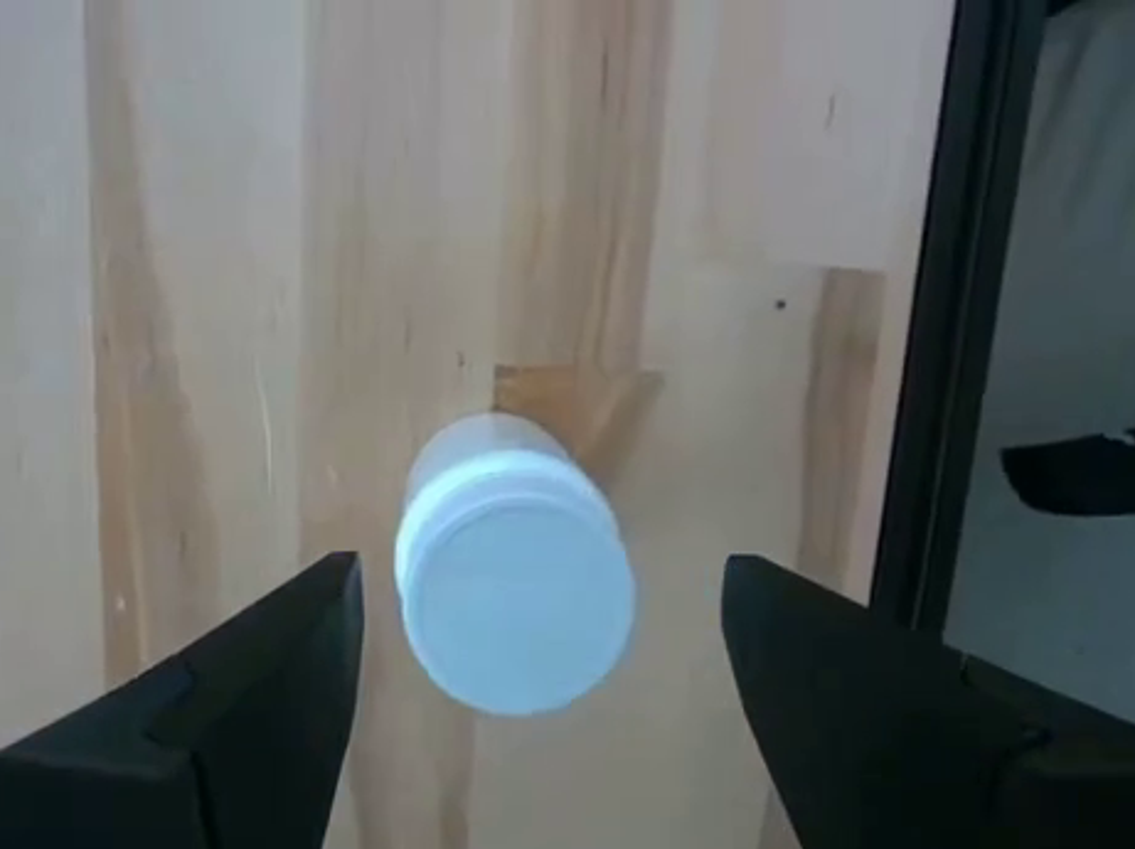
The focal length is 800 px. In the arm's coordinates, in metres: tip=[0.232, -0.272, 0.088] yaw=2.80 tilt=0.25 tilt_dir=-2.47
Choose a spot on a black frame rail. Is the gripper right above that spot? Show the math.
Black frame rail: pixel (936, 394)
Spot straight below the gripper: (534, 570)
Error right in the image ≈ 0.110 m
Error up in the image ≈ 0.021 m
Image right, in the arm's axes = (cos(yaw), sin(yaw)) = (cos(2.80), sin(2.80)) = (-0.942, 0.335)
Image up, in the arm's axes = (-sin(yaw), cos(yaw)) = (-0.335, -0.942)
Move = error right · image right + error up · image up = 0.110 · (-0.942, 0.335) + 0.021 · (-0.335, -0.942) = (-0.111, 0.017) m
Goal = tip + move = (0.232, -0.272) + (-0.111, 0.017) = (0.121, -0.255) m
Distance to move = √((-0.111)² + 0.017²) = 0.112 m
Lined up (within 0.02 m)? 0.112 ≥ 0.02, so no
